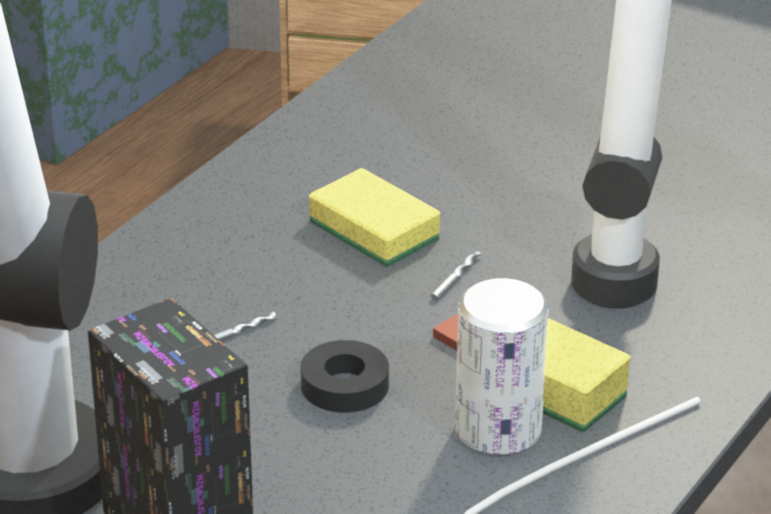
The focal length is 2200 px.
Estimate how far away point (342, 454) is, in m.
1.661
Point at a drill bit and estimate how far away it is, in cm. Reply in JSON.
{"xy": [243, 327], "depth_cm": 178.8}
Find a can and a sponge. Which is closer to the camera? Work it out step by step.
Can: at (500, 366), depth ≈ 160.9 cm
Sponge: at (374, 217), depth ≈ 188.0 cm
Compare the depths: 160.9 < 188.0
Closer to the camera: can
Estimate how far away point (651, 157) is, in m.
1.773
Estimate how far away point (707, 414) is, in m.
1.705
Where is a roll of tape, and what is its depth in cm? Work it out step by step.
Position in the image: (344, 389)
Opposite edges: (300, 376), (388, 376)
Span in pixels = 388 − 300 = 88 px
Physical span ≈ 6.8 cm
Depth = focal length × physical span ÷ span in pixels = 2200 × 6.8 ÷ 88 = 170.0 cm
